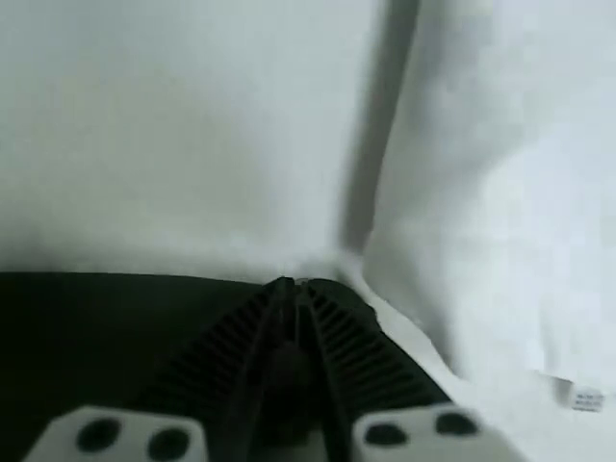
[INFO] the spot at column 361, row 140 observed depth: 14.5 cm
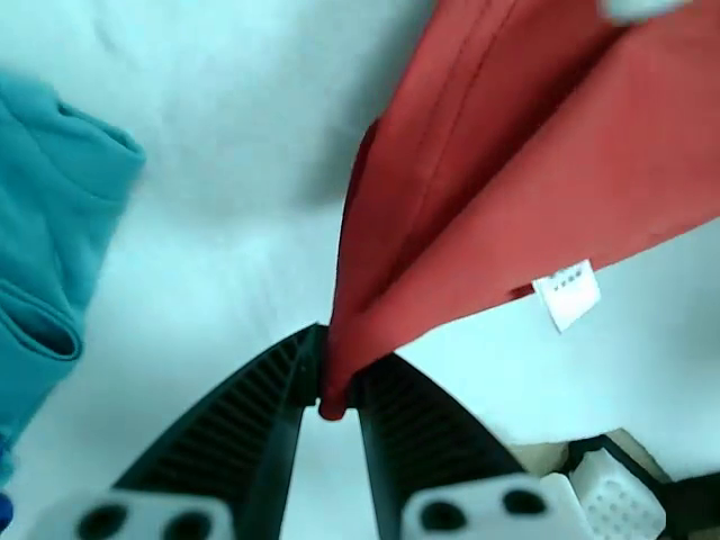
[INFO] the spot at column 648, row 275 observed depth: 19.8 cm
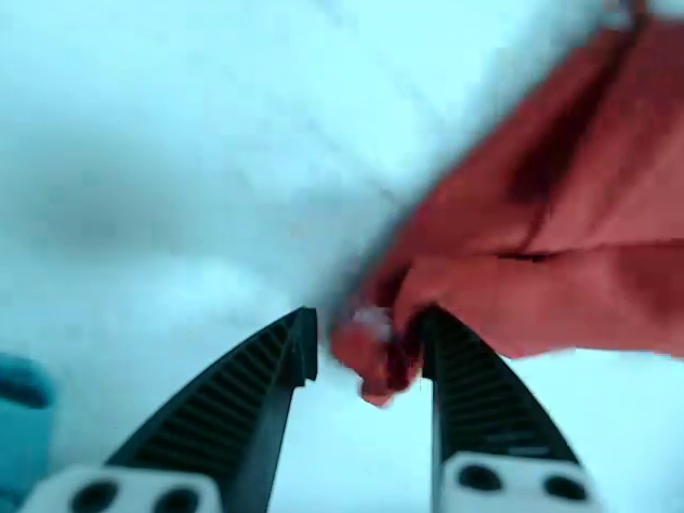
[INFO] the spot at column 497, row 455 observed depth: 8.1 cm
